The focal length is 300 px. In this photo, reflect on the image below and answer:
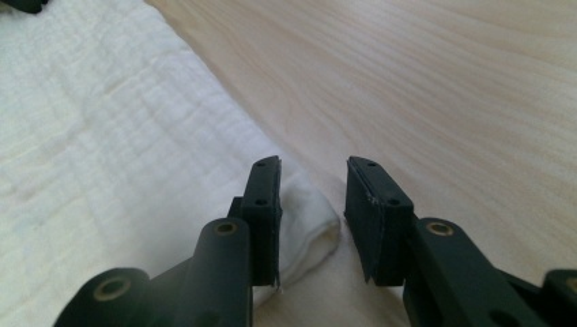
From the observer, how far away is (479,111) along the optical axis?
0.125 metres

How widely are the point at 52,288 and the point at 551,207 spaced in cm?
17.5

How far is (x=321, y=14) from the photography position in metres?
0.170

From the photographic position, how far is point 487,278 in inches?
2.06

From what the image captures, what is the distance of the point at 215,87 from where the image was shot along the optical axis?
14.6 centimetres

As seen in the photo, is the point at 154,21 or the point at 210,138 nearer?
the point at 210,138

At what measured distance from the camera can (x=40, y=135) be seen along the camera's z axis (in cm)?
15.5

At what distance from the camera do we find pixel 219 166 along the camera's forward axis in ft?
0.350

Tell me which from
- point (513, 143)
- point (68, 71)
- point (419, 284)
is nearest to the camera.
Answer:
point (419, 284)

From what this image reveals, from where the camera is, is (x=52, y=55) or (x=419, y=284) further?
(x=52, y=55)

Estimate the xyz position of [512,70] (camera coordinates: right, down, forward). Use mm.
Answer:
(101, -42, 132)

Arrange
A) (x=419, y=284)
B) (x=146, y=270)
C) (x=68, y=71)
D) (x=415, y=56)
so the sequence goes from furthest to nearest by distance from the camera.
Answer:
(x=68, y=71)
(x=415, y=56)
(x=146, y=270)
(x=419, y=284)

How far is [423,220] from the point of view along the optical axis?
0.228ft

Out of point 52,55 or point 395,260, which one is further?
point 52,55

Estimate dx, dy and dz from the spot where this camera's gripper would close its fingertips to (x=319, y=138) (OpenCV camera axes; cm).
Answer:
(0.5, -1.7, 1.8)

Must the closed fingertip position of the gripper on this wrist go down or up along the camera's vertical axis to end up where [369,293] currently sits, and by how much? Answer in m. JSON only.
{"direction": "down", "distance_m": 0.037}

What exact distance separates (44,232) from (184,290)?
0.097 metres

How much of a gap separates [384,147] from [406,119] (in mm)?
18

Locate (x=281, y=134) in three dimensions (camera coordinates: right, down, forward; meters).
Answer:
(-0.003, -0.013, 0.134)

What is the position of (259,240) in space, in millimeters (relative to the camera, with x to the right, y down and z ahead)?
(-7, 18, 70)

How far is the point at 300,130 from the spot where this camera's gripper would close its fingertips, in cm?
3.0

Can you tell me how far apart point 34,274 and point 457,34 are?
216mm

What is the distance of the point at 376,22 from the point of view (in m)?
0.160

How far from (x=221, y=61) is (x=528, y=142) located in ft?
0.485

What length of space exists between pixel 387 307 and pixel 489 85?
105 millimetres

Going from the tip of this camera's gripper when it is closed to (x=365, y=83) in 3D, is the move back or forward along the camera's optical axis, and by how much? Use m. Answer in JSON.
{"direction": "forward", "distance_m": 0.029}

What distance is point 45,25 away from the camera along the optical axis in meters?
0.205
